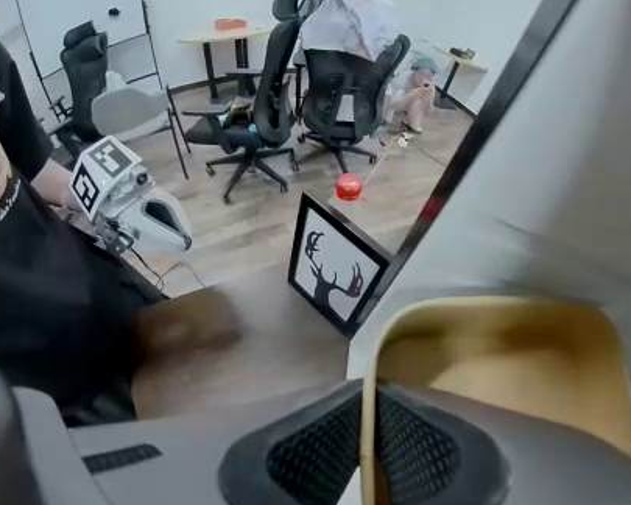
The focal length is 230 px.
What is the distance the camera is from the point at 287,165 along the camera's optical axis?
181.4 cm

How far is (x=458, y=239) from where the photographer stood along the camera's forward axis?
9.7 cm

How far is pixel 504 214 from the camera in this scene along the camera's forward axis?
0.248 ft

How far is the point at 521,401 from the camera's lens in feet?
0.319

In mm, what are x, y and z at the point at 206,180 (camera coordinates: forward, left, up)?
(1719, 816, 529)

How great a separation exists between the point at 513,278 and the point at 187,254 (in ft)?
5.087

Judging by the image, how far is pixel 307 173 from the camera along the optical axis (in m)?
1.774

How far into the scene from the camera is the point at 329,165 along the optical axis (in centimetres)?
184.0

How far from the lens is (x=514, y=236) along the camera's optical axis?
81 mm

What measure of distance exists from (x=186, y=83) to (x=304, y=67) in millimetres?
2117

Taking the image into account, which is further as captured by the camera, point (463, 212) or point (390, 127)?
point (390, 127)

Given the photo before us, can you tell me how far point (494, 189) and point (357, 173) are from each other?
185.8cm

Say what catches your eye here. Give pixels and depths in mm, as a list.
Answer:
- container (521, 365): 105 mm

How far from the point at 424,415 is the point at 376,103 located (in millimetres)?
1584

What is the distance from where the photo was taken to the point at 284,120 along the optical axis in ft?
4.266

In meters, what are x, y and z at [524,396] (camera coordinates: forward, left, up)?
(0.097, -0.130, -0.095)

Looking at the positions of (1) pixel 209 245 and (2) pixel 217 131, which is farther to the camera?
(1) pixel 209 245

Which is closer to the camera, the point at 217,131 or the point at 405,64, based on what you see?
the point at 217,131
